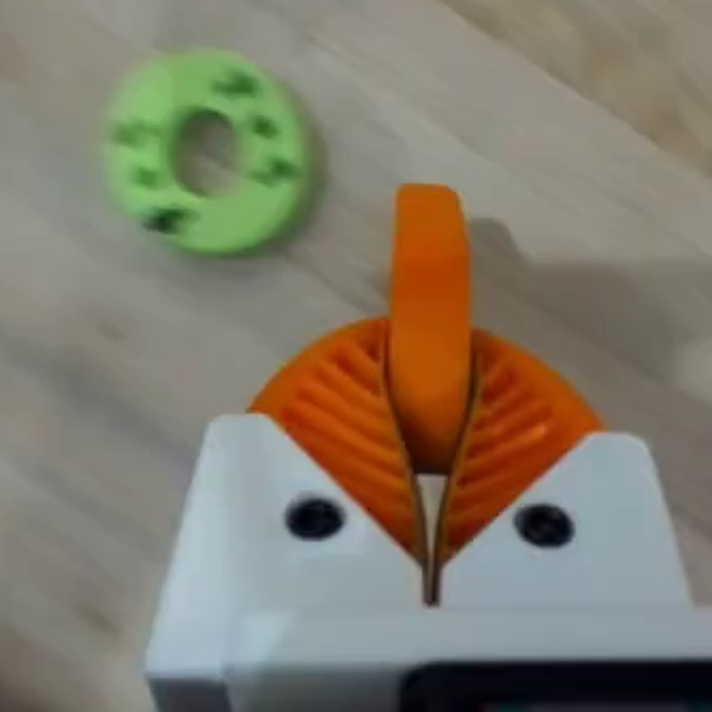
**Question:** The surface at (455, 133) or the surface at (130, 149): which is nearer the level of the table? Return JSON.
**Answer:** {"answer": "surface at (455, 133)"}

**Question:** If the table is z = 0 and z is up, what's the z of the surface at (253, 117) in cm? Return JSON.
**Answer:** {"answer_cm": 2.0}

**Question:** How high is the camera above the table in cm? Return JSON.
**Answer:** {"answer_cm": 35.8}

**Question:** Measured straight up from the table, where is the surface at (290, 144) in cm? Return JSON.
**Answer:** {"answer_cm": 2.1}

